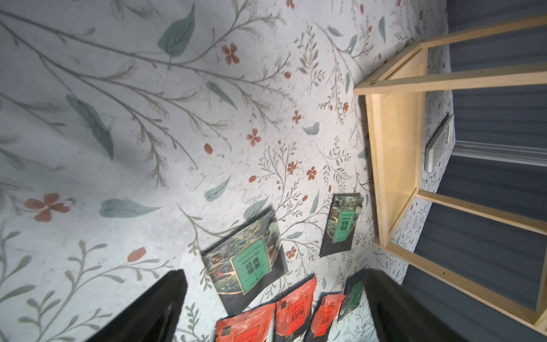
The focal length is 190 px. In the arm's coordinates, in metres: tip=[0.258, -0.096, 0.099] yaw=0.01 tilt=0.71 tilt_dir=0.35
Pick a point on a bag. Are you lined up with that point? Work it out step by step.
Bag: at (248, 327)
Going straight down, the gripper lands at: (207, 214)
Gap right in the image ≈ 0.033 m
Gap up in the image ≈ -0.136 m
Image right, in the arm's axes = (cos(yaw), sin(yaw)) = (cos(0.01), sin(0.01)) = (1.000, 0.010)
Image up, in the arm's axes = (-sin(yaw), cos(yaw)) = (-0.010, 1.000)
Move = gap right * image right + gap up * image up = 0.033 * (1.000, 0.010) + (-0.136) * (-0.010, 1.000) = (0.034, -0.136) m
Goal = tip + move = (0.258, -0.096) + (0.034, -0.136) = (0.292, -0.232) m
Length of the move = sqrt(0.034^2 + (-0.136)^2) = 0.140 m
Lined up (within 0.02 m)? 0.140 >= 0.02, so no
